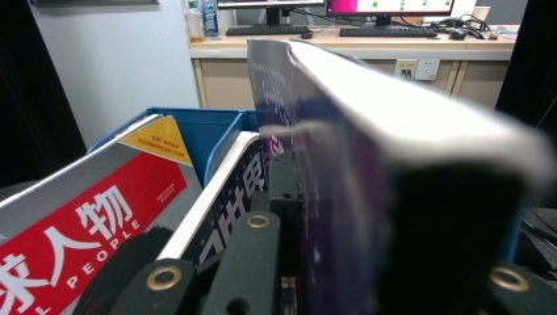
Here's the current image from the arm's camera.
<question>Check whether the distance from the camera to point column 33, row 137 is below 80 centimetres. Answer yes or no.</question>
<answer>No.</answer>
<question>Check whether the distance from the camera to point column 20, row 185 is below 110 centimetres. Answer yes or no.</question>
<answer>No.</answer>
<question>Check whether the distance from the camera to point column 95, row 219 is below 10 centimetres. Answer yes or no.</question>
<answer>No.</answer>
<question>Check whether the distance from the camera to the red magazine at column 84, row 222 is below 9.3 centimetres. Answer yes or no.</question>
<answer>No.</answer>
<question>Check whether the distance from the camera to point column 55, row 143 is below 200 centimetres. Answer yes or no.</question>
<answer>Yes.</answer>
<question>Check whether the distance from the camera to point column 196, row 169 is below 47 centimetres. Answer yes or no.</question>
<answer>Yes.</answer>
